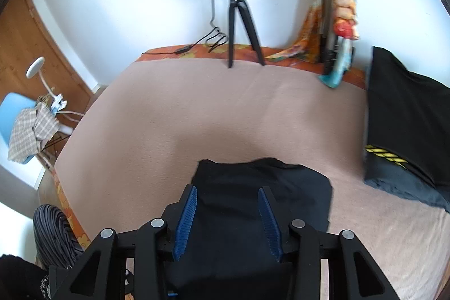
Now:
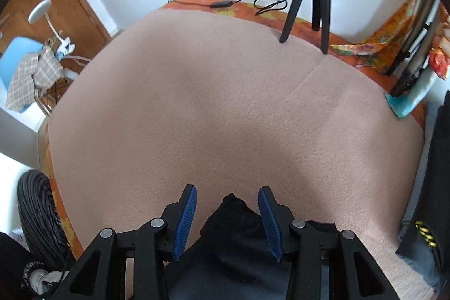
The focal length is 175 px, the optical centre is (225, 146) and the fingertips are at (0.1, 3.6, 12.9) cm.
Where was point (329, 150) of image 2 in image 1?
[274, 126]
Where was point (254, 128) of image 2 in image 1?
[216, 127]
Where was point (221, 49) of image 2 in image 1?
[187, 85]
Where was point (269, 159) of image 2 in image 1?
[230, 143]
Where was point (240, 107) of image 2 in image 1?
[205, 118]
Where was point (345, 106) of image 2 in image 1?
[281, 95]
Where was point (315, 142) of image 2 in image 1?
[261, 124]
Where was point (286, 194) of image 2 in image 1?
[246, 160]
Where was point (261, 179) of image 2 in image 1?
[227, 156]
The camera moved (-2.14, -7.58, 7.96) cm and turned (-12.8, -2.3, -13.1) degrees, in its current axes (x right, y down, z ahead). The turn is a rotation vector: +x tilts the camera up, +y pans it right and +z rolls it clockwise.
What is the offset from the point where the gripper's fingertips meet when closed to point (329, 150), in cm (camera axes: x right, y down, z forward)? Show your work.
Match in image 1: (274, 126)
Lens distortion: large, but it has little effect on this depth
With the camera's turn undone = (274, 126) rotated by (12.8, 2.3, 13.1) degrees = (292, 98)
Disparity in y = 98 - 150 = -52 px
Pixels from centre = 98 - 146 = -48 px
Depth = (focal length * move down - pixels from centre * move ahead) / disparity = (175 * (-7.58) - (-48) * 7.96) / (-52) = (-1326.5 - (-382.08)) / (-52) = -944.42 / (-52) = 18.2 cm
Right of the camera: about 12.5 cm
Down from the camera: about 0.5 cm
Offset = (right, down, depth) - fingertips = (12.5, 0.5, 18.2) - (0.1, 3.6, 12.9) = (12.4, -3.1, 5.3) cm
Between the fingers? no
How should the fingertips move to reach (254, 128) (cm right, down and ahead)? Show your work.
Match in image 1: (216, 127)
Lens distortion: small
With the camera's turn undone = (216, 127) rotated by (12.8, 2.3, 13.1) degrees = (232, 85)
Disparity in y = 85 - 128 = -43 px
Pixels from centre = 85 - 146 = -61 px
Depth = (focal length * move down - pixels from centre * move ahead) / disparity = (175 * (-7.58) - (-61) * 7.96) / (-43) = (-1326.5 - (-485.56)) / (-43) = -840.94 / (-43) = 19.6 cm
Right of the camera = (x - centre x) * depth / focal length = (254 - 225) * 19.6 / 175 = 3.2 cm
Down from the camera = (y - centre y) * depth / focal length = (128 - 146) * 19.6 / 175 = -2.0 cm
Offset = (right, down, depth) - fingertips = (3.2, -2.0, 19.6) - (0.1, 3.6, 12.9) = (3.1, -5.6, 6.7) cm
Between the fingers? no
